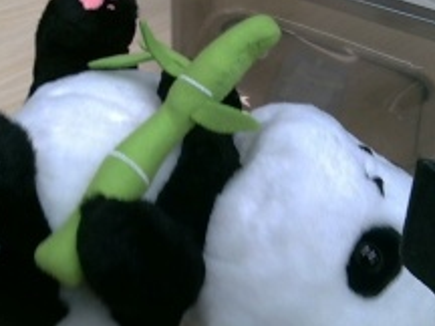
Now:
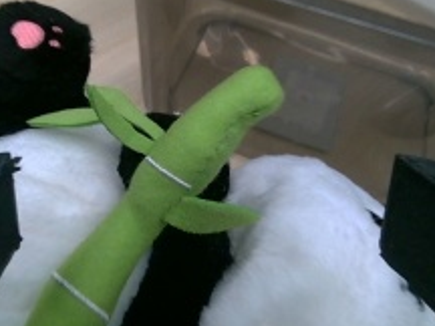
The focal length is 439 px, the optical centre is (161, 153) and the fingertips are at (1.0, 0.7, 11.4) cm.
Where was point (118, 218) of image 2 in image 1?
[158, 117]
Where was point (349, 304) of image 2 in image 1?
[324, 180]
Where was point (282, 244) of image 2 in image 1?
[278, 145]
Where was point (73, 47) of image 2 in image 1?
[125, 10]
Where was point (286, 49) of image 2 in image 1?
[298, 44]
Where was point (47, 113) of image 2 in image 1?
[104, 57]
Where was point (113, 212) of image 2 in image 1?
[154, 115]
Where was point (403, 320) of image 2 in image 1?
[365, 196]
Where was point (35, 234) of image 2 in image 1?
[93, 131]
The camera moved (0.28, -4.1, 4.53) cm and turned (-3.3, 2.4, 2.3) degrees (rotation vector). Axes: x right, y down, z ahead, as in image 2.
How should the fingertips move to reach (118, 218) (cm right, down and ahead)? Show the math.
Match in image 1: (158, 117)
Lens distortion: small
Without the rotation = (158, 117) rotated by (3.3, -2.4, -2.3) degrees = (138, 92)
Parallax in y = 92 - 218 = -126 px
Pixels from centre = 92 - 153 = -61 px
Depth = (focal length · move down - pixels from centre · move ahead) / parallax = (439 · (-4.1) - (-61) · 4.53) / (-126) = (-1799.9 - (-276.33)) / (-126) = -1523.57 / (-126) = 12.1 cm
Right of the camera = (x - centre x) · depth / focal length = (118 - 161) · 12.1 / 439 = -1.2 cm
Down from the camera = (y - centre y) · depth / focal length = (218 - 153) · 12.1 / 439 = 1.8 cm
Offset = (right, down, depth) - fingertips = (-1.2, 1.8, 12.1) - (1.0, 0.7, 11.4) = (-2.2, 1.1, 0.7) cm
If I closed now, would that point be between the fingertips? maybe
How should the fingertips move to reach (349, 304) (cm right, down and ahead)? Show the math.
Match in image 1: (324, 180)
Lens distortion: small
Without the rotation = (324, 180) rotated by (3.3, -2.4, -2.3) degrees = (304, 148)
Parallax in y = 148 - 304 = -156 px
Pixels from centre = 148 - 153 = -5 px
Depth = (focal length · move down - pixels from centre · move ahead) / parallax = (439 · (-4.1) - (-5) · 4.53) / (-156) = (-1799.9 - (-22.65)) / (-156) = -1777.25 / (-156) = 11.4 cm
Right of the camera = (x - centre x) · depth / focal length = (349 - 161) · 11.4 / 439 = 4.9 cm
Down from the camera = (y - centre y) · depth / focal length = (304 - 153) · 11.4 / 439 = 3.9 cm
Offset = (right, down, depth) - fingertips = (4.9, 3.9, 11.4) - (1.0, 0.7, 11.4) = (3.9, 3.2, 0.0) cm
If I closed now, would that point be between the fingertips? no
